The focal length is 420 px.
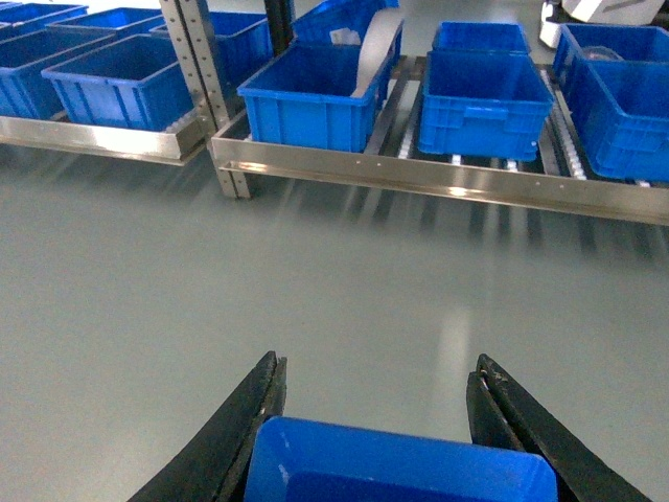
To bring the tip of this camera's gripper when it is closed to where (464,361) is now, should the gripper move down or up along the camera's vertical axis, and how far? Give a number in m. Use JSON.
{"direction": "down", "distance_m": 0.249}

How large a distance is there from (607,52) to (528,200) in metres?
0.773

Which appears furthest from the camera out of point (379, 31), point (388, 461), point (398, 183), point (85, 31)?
point (85, 31)

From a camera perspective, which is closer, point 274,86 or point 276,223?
point 274,86

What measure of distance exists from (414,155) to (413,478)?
4.179ft

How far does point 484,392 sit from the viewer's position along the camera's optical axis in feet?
0.264

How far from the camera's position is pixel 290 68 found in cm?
140.0

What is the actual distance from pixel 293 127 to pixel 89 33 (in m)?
1.080

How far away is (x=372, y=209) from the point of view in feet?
5.032

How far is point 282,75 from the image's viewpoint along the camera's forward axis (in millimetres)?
1353

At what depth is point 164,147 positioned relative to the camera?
1.291 meters

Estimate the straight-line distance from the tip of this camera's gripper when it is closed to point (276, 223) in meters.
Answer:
1.435

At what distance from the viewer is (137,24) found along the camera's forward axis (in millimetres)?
1694

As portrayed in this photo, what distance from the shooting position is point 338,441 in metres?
0.066

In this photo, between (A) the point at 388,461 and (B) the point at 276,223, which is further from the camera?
(B) the point at 276,223

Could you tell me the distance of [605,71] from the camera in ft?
4.239

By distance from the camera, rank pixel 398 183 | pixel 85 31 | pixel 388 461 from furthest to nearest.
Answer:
1. pixel 85 31
2. pixel 398 183
3. pixel 388 461

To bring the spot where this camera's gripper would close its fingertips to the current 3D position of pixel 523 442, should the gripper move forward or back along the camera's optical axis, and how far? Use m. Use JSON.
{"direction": "back", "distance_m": 0.033}

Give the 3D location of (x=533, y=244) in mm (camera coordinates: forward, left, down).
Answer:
(1392, -634, -53)

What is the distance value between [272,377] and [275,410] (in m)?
0.036

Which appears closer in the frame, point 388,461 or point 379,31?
point 388,461

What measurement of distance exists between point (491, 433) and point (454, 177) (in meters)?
1.111

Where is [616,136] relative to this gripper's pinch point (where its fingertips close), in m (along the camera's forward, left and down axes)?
(0.925, -0.663, -0.327)

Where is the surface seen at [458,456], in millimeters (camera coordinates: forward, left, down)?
(65, -18, 30)

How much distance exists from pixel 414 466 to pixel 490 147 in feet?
3.961

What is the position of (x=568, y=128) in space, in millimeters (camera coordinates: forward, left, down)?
(1346, -726, -426)

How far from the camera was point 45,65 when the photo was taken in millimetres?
1342
